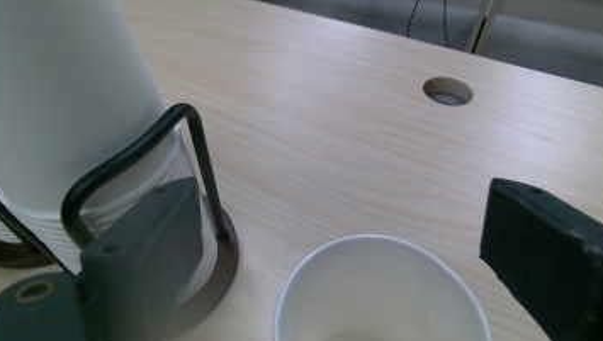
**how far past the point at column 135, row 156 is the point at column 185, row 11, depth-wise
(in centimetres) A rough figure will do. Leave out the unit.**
36

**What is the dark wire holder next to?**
The dark wire holder is next to the stack of white cups.

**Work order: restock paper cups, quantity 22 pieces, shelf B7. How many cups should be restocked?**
The work order calls for 22 pieces.

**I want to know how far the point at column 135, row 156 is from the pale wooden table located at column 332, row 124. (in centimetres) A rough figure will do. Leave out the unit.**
23

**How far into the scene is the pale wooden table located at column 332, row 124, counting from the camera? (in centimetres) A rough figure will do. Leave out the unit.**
34

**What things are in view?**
Stacked white cups, a single white cup, a dark wire holder, a wooden table, gripper fingers

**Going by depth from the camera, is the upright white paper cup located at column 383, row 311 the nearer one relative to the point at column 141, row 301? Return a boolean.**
False

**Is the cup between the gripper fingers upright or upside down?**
It is upright, with its open rim facing up.

